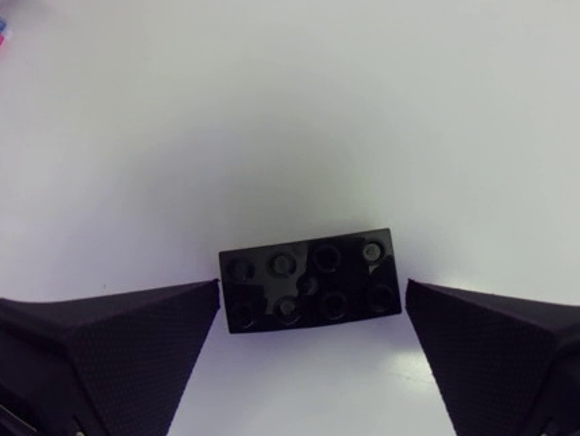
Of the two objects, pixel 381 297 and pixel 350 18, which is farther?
pixel 350 18

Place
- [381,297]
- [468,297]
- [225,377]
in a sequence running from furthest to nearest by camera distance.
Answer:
[225,377] → [381,297] → [468,297]

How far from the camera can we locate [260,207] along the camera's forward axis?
13.1 cm

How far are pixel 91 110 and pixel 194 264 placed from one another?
0.407 feet

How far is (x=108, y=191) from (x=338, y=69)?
5.28 inches

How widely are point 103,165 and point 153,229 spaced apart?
53 millimetres

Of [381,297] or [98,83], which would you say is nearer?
[381,297]

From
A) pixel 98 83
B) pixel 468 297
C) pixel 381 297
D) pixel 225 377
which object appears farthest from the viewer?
pixel 98 83

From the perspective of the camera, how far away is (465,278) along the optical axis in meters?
0.113

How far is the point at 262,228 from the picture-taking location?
0.425 ft

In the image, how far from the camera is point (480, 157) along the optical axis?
11.9 cm

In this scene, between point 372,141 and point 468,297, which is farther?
point 372,141

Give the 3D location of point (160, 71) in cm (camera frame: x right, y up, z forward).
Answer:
(-7.6, 8.3, 15.2)

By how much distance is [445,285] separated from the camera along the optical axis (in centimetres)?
11.5

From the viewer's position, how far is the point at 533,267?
108 mm

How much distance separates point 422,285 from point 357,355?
4.2cm

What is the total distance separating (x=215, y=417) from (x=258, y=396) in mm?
27

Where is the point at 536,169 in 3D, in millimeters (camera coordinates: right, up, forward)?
(119, 23, 113)

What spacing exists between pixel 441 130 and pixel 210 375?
0.502 feet

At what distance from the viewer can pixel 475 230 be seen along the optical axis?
115 millimetres

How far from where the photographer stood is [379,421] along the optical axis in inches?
4.34

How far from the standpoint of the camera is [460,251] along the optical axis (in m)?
0.115

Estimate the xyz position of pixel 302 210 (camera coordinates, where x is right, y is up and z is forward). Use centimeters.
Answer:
(0.5, 0.3, 12.8)
